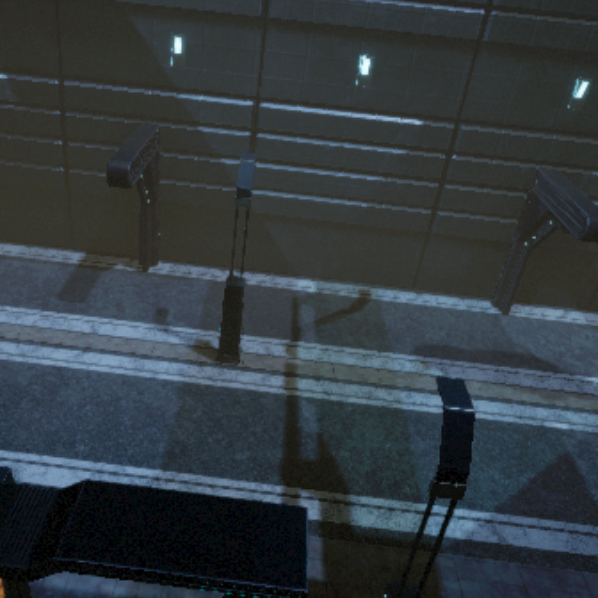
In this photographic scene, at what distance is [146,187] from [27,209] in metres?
4.88

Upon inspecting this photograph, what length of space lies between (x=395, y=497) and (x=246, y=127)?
426 inches

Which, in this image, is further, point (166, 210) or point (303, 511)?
point (166, 210)

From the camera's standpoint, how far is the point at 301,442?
45.2ft

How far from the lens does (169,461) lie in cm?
1273

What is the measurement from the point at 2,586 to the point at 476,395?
11.9 metres

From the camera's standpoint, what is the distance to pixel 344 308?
18.7 meters

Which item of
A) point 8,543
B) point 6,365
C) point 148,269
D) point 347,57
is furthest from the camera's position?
point 148,269

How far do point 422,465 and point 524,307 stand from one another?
887cm

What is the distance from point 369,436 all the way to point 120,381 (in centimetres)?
633

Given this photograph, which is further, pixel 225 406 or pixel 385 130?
pixel 385 130

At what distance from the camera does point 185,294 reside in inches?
712

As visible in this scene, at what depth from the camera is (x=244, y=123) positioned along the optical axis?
54.9 ft

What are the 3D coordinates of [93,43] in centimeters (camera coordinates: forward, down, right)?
(1558, -752, -606)

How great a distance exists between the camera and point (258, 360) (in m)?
15.9

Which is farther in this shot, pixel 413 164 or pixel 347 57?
pixel 413 164

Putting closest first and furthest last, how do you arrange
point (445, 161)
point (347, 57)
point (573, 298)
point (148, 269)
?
point (347, 57) → point (445, 161) → point (148, 269) → point (573, 298)

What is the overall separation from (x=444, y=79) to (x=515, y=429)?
971cm

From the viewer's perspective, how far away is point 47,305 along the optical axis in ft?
54.5

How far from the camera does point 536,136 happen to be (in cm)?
1704

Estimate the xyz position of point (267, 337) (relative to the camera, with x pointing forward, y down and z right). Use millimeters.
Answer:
(16881, 1045, -984)

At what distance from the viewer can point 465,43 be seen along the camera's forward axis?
620 inches

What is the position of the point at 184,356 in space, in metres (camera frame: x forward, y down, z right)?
(15.59, 1.52, -3.19)
